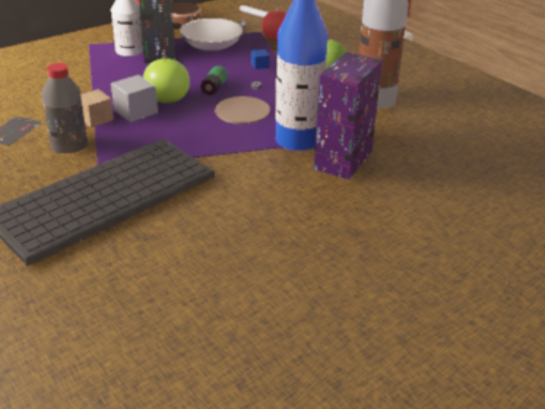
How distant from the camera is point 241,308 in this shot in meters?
0.830

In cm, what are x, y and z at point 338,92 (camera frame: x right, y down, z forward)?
(9.4, -16.0, 98.2)

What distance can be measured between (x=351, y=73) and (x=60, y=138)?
46.2 cm

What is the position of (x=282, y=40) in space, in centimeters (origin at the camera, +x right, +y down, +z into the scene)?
(1.5, -24.6, 102.4)

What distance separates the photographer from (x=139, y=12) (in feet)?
4.496

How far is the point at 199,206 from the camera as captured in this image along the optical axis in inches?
39.09

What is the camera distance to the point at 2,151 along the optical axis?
3.618 ft

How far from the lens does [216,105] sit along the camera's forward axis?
1228mm

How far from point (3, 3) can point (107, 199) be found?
843 millimetres

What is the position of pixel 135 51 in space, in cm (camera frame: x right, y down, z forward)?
(-28.1, -31.2, 140.5)

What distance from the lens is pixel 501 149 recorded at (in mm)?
1137

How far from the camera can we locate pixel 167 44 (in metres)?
1.358

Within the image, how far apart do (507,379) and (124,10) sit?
0.991 metres

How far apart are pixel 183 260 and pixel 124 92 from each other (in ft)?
1.273

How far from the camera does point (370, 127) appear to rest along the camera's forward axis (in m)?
1.074

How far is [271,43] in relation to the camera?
1.481 metres

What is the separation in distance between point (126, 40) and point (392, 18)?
55.2 centimetres

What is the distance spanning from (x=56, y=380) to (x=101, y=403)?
0.060 meters
